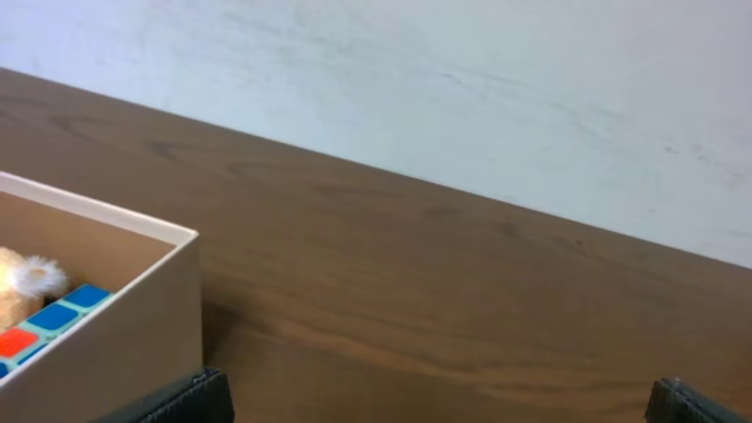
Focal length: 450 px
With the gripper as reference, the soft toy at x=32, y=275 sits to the left.
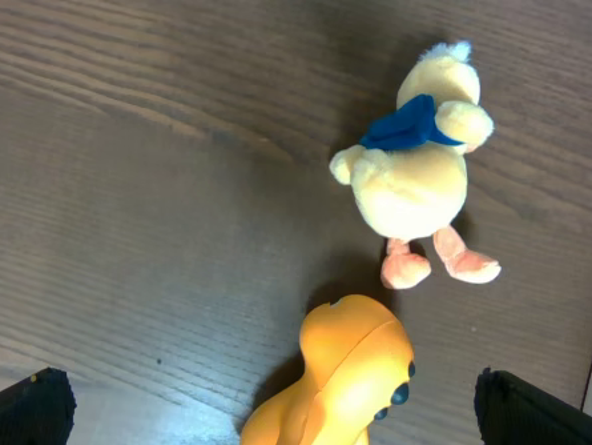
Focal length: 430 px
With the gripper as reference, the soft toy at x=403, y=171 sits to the right.
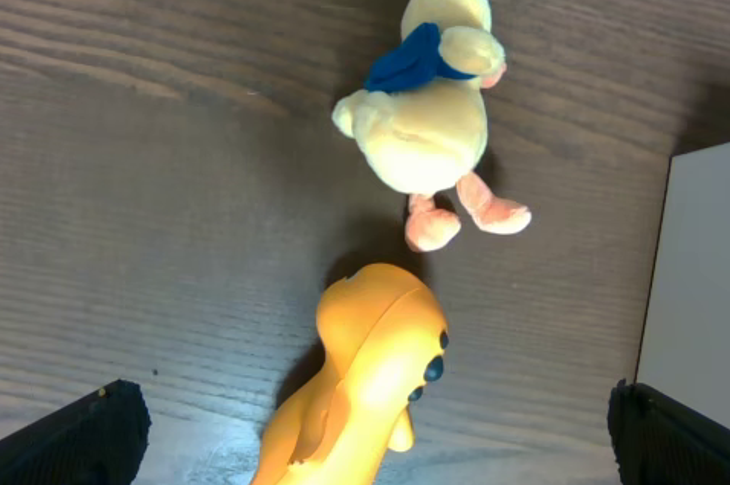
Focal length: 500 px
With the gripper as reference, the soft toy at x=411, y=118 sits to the right.
